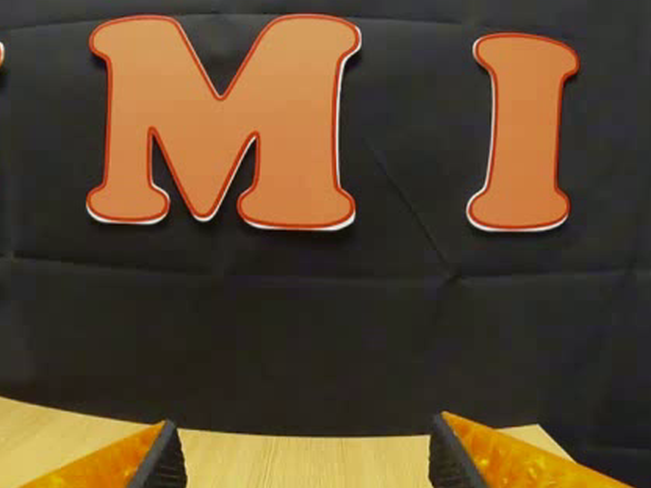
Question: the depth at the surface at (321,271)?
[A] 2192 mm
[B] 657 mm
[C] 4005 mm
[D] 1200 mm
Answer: [B]

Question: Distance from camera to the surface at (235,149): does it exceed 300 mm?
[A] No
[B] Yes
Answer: [B]

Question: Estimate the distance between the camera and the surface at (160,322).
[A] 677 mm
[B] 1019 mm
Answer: [A]

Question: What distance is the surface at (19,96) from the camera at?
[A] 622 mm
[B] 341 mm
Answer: [A]

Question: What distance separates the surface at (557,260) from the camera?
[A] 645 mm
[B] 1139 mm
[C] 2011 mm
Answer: [A]

